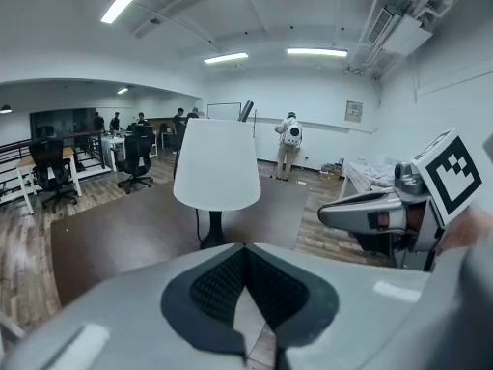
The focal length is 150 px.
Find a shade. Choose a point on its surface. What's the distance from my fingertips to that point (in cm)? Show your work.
Where the fingertips would meet: pixel (251, 238), depth ≈ 11.0 cm
Shade: pixel (217, 178), depth ≈ 26.3 cm
Ahead = object depth - fingertip depth = 26.3 - 11.0 = 15.3 cm
Right of the fingertips ≈ -5.2 cm
Down from the fingertips ≈ -4.1 cm
Distance = √(ahead² + right² + down²) = √(15.3² + (-5.2)² + (-4.1)²) = 16.7 cm
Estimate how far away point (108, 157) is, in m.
2.852
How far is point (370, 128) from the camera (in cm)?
301.7
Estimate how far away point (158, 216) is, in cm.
51.0
